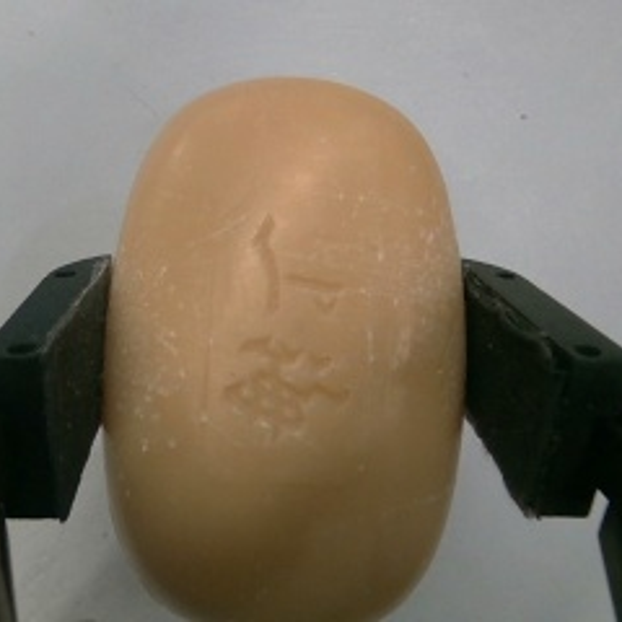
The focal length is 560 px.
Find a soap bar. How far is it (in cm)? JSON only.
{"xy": [283, 382], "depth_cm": 7.4}
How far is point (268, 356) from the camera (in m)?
0.074
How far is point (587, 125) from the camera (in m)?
0.159
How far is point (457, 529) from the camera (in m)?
0.136
